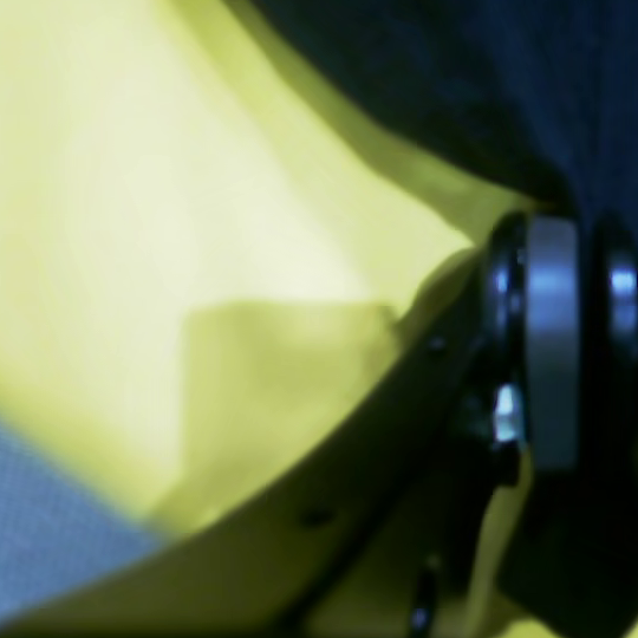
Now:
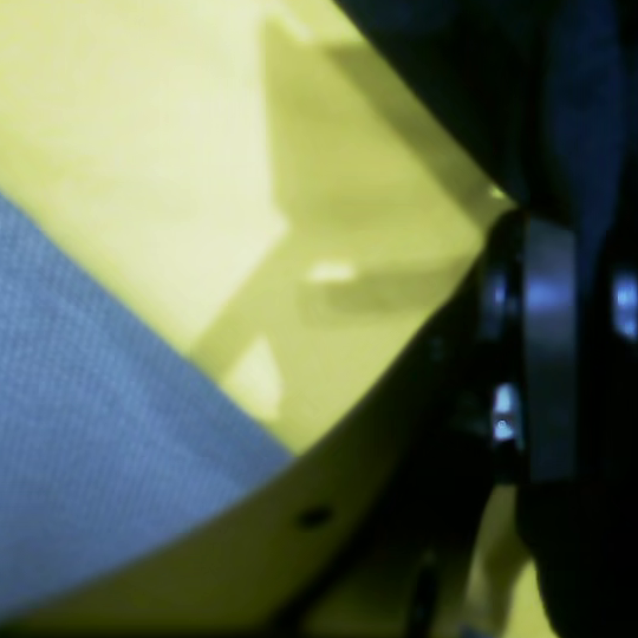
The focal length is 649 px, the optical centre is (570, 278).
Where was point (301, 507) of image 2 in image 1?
on the gripper
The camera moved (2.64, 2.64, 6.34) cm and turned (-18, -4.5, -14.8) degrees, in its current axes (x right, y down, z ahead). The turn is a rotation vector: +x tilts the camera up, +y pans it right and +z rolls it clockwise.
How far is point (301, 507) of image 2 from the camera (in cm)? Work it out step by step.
In image 1: it moves with the camera, so can't triangulate
Depth ≈ 5.7 cm
